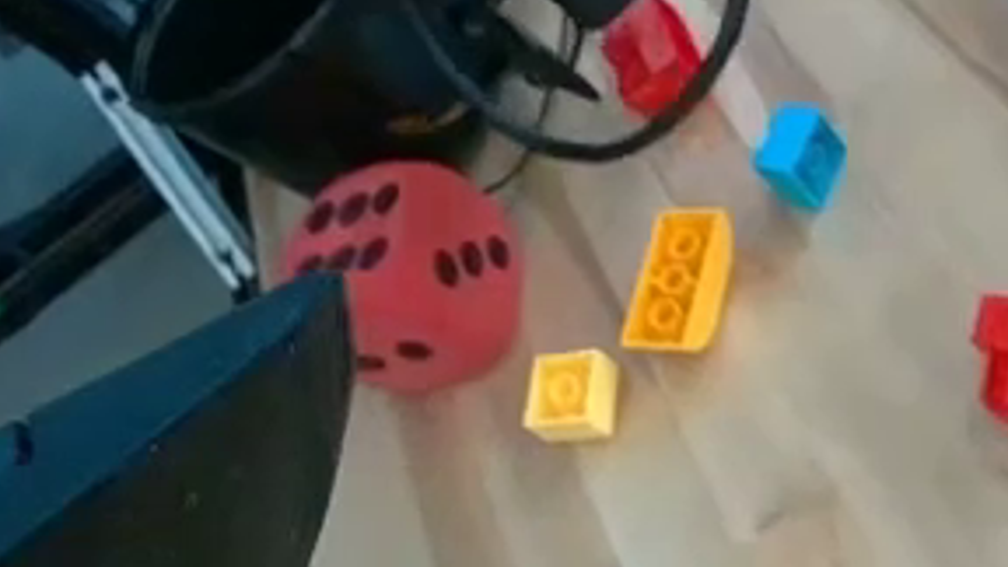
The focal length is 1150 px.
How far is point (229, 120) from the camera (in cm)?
52.8
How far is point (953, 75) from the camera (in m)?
0.495
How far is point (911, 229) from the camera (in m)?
0.462
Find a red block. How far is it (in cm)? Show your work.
Pixel: (652, 54)
Opposite edges: (618, 86), (682, 22)
Apparent span = sqrt((682 - 618)^2 + (86 - 22)^2) = 91 px
True span ≈ 4.5 cm
Distance from the camera = focal length * true span / apparent span = 1150 * 4.5 / 91 = 56.9 cm
